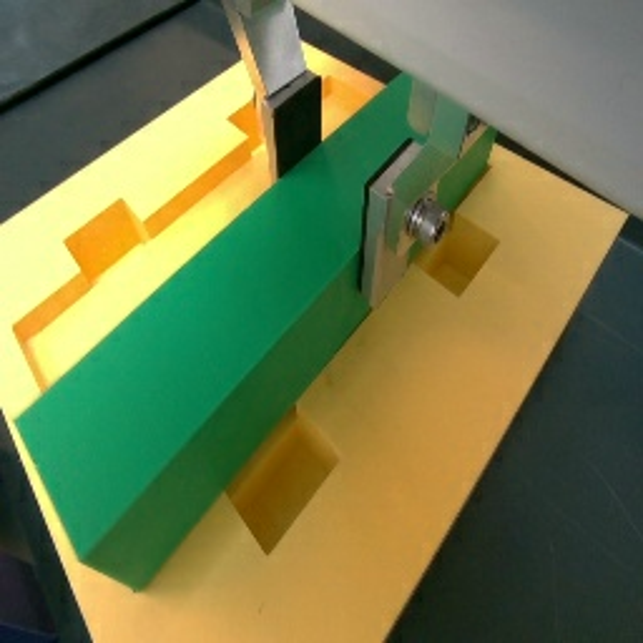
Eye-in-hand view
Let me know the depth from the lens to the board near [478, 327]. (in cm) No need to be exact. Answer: Close to 15 cm.
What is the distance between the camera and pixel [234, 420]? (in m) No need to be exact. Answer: Approximately 0.11 m.
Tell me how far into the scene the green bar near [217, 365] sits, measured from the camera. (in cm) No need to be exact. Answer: 11 cm.
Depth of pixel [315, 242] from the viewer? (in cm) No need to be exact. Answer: Maybe 12 cm.
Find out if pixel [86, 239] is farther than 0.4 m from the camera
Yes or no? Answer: no
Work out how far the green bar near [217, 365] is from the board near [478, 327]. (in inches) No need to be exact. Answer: Approximately 4 in.
